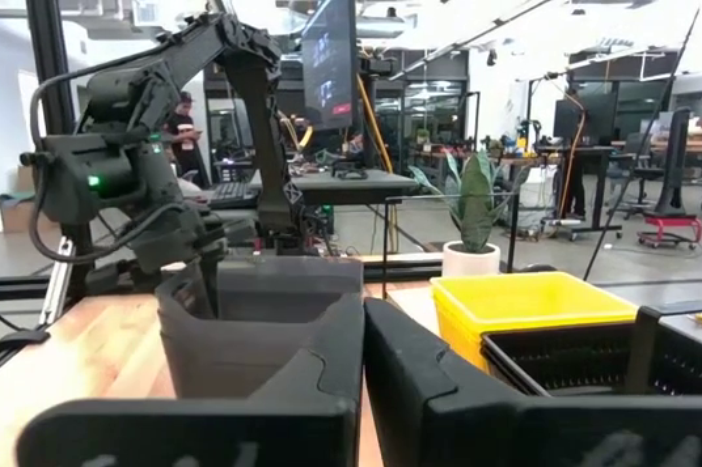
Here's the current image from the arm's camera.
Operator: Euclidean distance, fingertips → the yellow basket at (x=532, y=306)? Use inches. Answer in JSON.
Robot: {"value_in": 16.6}
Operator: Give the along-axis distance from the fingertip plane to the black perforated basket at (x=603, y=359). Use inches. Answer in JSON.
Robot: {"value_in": 8.0}
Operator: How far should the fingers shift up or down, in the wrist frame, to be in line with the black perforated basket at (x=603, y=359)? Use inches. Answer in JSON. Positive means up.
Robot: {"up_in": -6.7}
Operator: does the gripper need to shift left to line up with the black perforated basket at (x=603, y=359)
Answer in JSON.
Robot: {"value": false}
